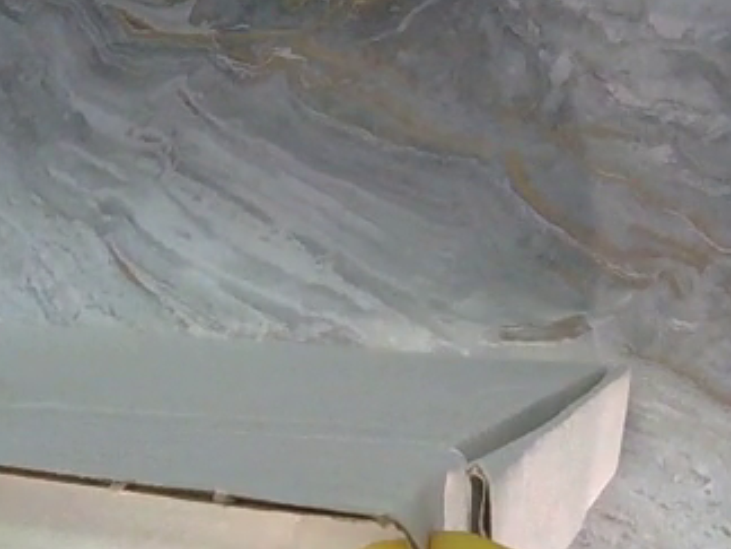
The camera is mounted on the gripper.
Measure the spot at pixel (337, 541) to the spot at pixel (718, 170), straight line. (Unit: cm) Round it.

16

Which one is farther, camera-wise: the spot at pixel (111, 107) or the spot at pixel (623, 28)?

spot at pixel (111, 107)

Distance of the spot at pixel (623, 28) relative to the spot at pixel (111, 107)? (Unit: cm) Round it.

17

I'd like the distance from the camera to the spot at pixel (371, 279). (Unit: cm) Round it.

26

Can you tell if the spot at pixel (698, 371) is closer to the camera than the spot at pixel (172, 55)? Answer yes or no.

Yes

